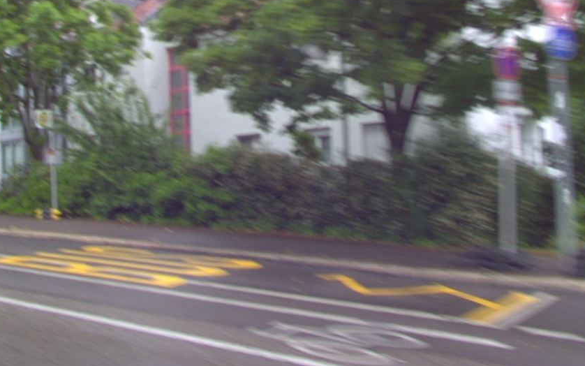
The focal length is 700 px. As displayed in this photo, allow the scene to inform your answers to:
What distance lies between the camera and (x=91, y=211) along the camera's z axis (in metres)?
15.7

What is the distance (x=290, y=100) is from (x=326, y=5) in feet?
13.3

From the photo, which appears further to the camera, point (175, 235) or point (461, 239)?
point (175, 235)

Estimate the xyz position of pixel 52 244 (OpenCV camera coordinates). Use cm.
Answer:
(-435, 109, 1227)

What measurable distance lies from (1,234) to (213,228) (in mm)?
4396

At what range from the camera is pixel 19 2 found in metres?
18.1

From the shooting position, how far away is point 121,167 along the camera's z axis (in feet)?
50.1

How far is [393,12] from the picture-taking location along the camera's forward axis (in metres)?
11.8

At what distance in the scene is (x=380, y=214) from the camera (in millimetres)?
11931

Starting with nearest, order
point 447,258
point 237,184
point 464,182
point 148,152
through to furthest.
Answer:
point 447,258 → point 464,182 → point 237,184 → point 148,152

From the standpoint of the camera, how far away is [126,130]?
47.5 feet

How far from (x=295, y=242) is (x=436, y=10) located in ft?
14.8

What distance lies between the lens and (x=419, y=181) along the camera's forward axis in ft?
37.1

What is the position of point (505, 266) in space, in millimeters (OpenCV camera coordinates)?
(2489, 951, 8638)

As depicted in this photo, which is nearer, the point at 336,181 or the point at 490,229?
the point at 490,229

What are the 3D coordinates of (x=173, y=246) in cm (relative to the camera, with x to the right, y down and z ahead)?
(-192, 99, 1113)

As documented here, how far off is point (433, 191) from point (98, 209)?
789cm

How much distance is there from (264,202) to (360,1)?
4.72 meters

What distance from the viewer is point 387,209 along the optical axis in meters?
11.7

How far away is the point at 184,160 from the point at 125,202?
1988 mm

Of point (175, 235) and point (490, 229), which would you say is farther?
point (175, 235)

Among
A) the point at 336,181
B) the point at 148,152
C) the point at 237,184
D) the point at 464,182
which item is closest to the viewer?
the point at 464,182

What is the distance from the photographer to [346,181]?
40.2 ft
